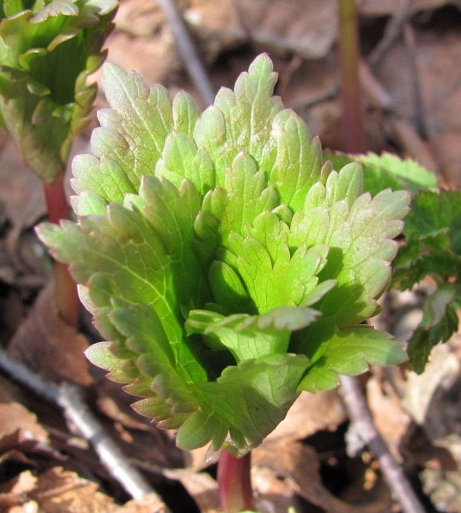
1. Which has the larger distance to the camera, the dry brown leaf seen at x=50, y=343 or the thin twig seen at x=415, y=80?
The more distant is the thin twig.
